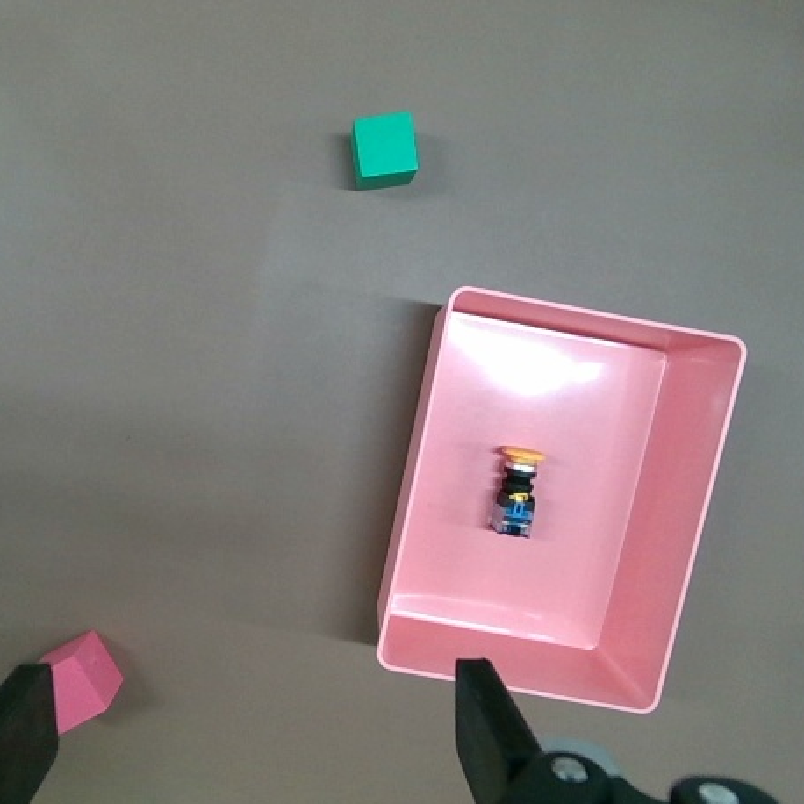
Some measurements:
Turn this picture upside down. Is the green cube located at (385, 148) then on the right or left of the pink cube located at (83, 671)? Left.
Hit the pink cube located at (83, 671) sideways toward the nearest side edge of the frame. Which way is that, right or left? Left.
